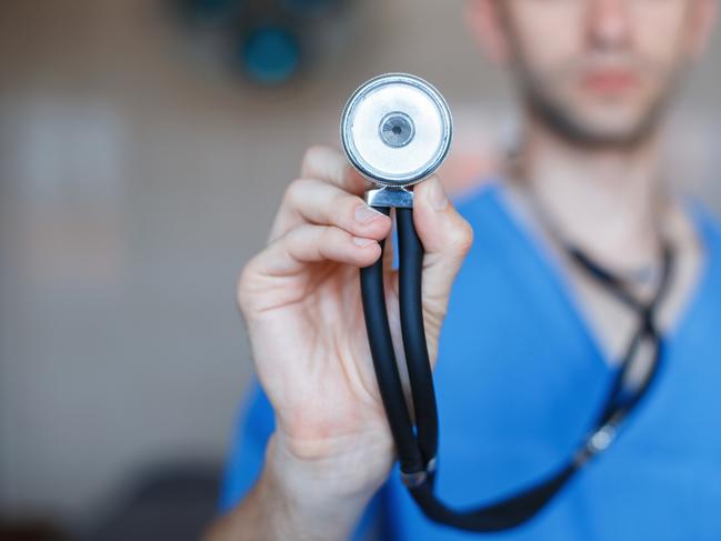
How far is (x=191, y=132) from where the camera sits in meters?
1.74

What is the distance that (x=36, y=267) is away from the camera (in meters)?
1.79

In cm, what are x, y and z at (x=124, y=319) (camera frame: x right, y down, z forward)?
(-52, 11, 180)

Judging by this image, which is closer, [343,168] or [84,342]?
[343,168]

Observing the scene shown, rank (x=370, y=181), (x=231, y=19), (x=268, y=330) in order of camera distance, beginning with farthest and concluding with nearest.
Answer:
1. (x=231, y=19)
2. (x=268, y=330)
3. (x=370, y=181)

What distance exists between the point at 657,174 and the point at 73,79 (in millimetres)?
1352

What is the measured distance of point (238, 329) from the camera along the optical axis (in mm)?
1761

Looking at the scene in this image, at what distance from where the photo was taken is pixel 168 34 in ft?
5.62

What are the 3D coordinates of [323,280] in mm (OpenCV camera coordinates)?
(-20, 6, 451)

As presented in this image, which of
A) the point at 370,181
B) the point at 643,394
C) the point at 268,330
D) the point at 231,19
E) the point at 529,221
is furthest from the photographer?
the point at 231,19

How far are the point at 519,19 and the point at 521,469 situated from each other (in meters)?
0.40

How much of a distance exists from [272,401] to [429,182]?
0.17 m

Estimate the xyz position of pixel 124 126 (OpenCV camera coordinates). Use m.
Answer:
(-0.51, -0.31, 1.76)

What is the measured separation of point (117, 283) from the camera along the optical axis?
1.80 m

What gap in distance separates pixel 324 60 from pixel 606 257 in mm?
1060

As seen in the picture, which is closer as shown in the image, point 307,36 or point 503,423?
point 503,423

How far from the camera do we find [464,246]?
37 cm

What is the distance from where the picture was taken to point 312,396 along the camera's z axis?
44 cm

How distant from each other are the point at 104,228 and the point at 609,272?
1.34 meters

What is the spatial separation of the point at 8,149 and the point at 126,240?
32 centimetres

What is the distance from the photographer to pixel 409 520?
643mm

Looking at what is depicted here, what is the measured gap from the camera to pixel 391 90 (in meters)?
0.33

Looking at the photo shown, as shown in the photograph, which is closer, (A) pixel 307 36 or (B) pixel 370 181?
(B) pixel 370 181
